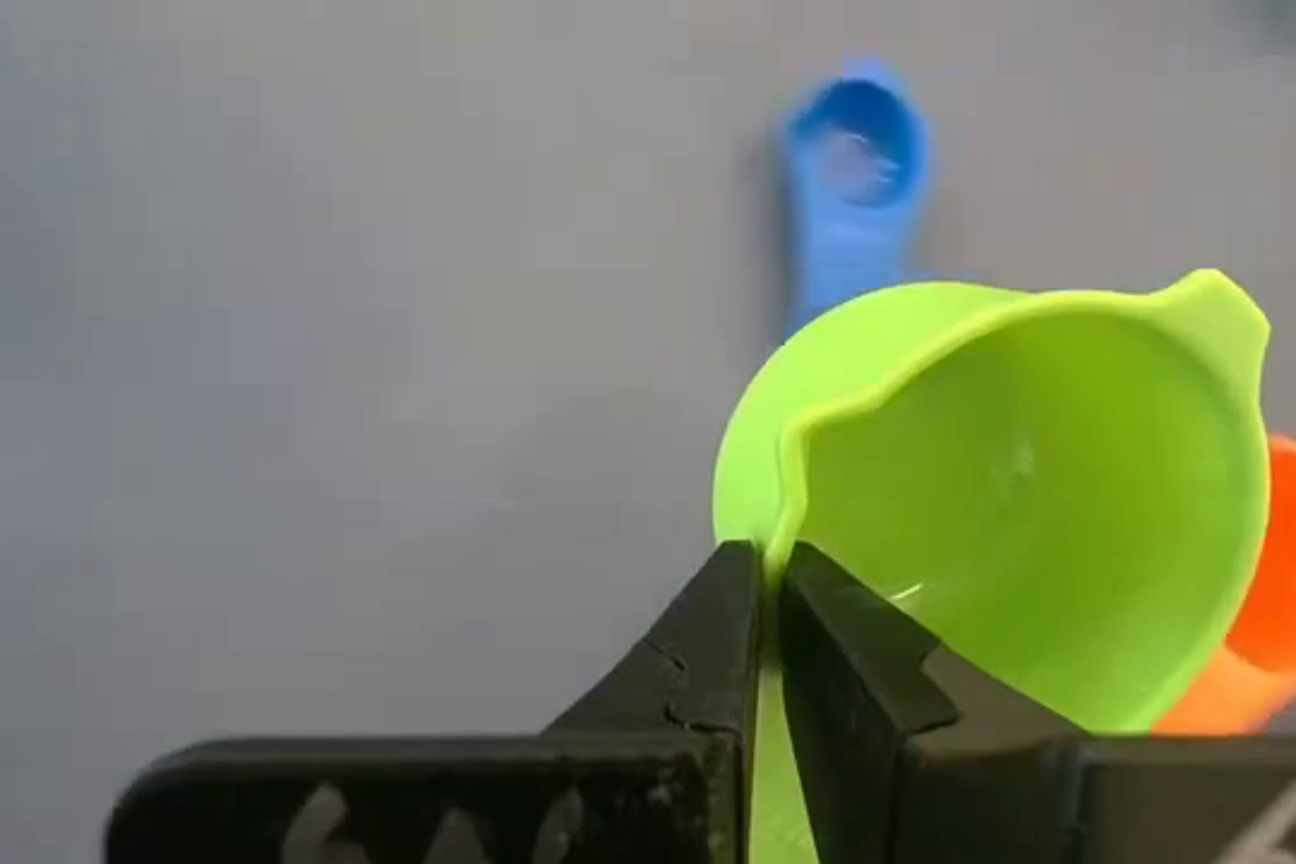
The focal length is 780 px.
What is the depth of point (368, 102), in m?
0.28
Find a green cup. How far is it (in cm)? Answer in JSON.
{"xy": [1002, 440], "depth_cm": 14.9}
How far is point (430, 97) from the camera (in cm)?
28.8
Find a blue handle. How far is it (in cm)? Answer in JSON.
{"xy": [858, 135], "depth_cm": 30.0}
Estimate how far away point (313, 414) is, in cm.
27.3
